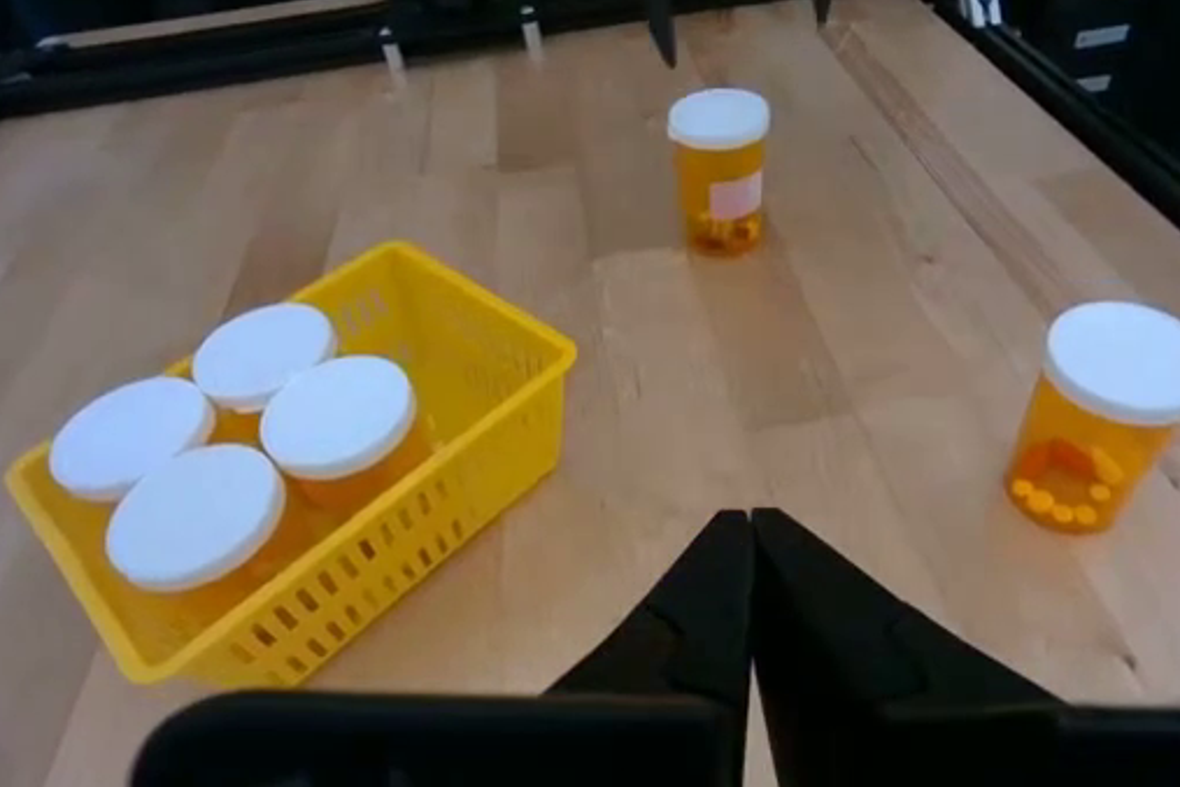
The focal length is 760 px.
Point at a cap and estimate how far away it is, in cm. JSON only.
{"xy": [273, 338], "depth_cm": 24.3}
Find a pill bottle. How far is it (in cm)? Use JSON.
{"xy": [1127, 383], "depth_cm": 20.5}
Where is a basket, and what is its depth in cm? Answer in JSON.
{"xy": [487, 359], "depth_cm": 29.0}
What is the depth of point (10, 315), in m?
0.39
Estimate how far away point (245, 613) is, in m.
0.19
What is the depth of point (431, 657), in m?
0.24
